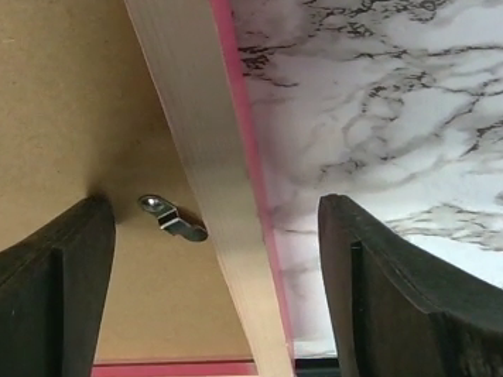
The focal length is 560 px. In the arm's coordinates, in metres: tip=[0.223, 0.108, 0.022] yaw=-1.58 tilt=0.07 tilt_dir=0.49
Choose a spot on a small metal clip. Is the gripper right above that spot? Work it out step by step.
Small metal clip: pixel (175, 223)
Where the gripper would land: (215, 208)
Gap right in the picture ≈ -0.012 m
Gap up in the picture ≈ -0.008 m
Picture right, in the arm's axes = (cos(yaw), sin(yaw)) = (cos(-1.58), sin(-1.58)) = (-0.009, -1.000)
Picture up, in the arm's axes = (-sin(yaw), cos(yaw)) = (1.000, -0.009)
Move = gap right × picture right + gap up × picture up = -0.012 × (-0.009, -1.000) + (-0.008) × (1.000, -0.009) = (-0.008, 0.012) m
New position = tip + move = (0.223, 0.108) + (-0.008, 0.012) = (0.215, 0.120) m
Distance to move = √((-0.008)² + 0.012²) = 0.014 m
Lined up (within 0.02 m)? 0.014 < 0.02, so yes
